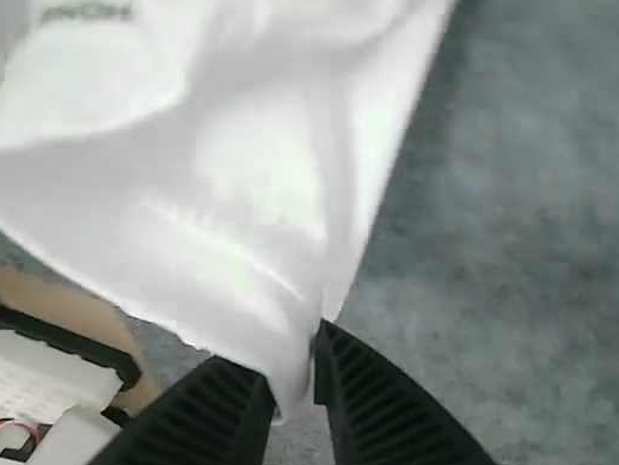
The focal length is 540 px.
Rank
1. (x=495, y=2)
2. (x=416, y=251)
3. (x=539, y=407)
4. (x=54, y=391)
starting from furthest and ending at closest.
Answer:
(x=54, y=391), (x=539, y=407), (x=416, y=251), (x=495, y=2)

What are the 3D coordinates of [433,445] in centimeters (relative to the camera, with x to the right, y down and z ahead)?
(2.1, 3.5, 8.8)

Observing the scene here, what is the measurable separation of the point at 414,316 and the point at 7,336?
172mm

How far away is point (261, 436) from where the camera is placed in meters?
0.106

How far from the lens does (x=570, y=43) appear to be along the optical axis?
114 millimetres

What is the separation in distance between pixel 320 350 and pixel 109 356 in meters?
0.142

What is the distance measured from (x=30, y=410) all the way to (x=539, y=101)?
9.37 inches

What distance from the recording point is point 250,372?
0.366 feet

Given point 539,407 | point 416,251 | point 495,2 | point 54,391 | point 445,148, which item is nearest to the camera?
point 495,2

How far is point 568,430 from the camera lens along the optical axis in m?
0.187

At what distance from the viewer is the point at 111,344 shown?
231 millimetres

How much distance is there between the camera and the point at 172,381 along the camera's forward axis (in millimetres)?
227

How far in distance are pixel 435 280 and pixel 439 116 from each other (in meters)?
0.053

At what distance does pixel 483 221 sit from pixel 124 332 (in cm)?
14.9

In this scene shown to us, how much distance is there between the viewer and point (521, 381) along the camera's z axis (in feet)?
0.586

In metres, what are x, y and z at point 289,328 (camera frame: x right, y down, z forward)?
(-0.005, 0.022, 0.125)

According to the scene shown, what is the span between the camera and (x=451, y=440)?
3.49 inches

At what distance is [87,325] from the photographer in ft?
0.741

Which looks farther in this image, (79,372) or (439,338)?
(79,372)

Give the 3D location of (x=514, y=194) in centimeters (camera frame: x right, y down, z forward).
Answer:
(5.3, -1.0, 13.8)

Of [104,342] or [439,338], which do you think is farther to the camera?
[104,342]

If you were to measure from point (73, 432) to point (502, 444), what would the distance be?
173mm

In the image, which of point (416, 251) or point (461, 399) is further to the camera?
point (461, 399)
